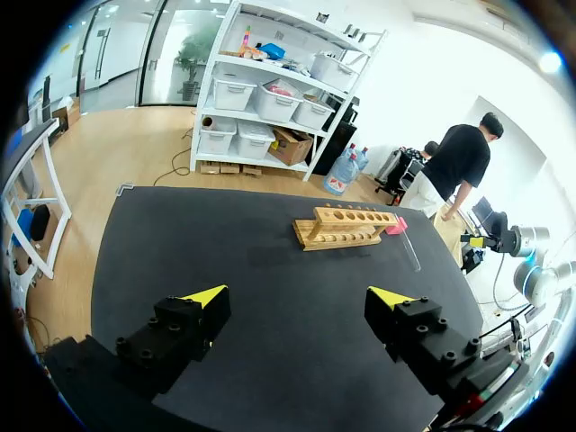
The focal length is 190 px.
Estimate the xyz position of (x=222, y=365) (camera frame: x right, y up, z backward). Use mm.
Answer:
(-94, -185, -174)

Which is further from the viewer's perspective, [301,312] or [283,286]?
[283,286]

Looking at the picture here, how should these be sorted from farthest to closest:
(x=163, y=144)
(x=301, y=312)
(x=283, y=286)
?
1. (x=163, y=144)
2. (x=283, y=286)
3. (x=301, y=312)

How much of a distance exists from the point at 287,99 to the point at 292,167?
0.733 metres

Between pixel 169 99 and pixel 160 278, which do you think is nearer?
pixel 160 278

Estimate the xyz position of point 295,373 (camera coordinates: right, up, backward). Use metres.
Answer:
(-0.002, -0.215, -0.201)

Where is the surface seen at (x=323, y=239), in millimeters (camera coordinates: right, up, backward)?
(55, -42, -390)

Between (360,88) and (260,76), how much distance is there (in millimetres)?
1125

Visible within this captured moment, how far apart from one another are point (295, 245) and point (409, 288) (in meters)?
0.332

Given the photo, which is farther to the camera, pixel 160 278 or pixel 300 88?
pixel 300 88

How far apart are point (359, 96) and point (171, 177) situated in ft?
7.025

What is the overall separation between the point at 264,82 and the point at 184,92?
5.850ft

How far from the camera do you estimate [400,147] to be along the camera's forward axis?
8.197ft

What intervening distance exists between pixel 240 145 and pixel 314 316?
1.486 meters

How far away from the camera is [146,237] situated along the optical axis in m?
0.238

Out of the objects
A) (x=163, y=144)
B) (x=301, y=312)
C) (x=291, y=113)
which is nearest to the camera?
(x=301, y=312)

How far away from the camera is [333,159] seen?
2069mm

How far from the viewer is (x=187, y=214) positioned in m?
0.304

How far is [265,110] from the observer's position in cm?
121.0

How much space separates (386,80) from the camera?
1619mm

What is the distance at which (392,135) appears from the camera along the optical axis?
2.307 m

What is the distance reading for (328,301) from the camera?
306mm

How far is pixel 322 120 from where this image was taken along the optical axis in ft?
4.729
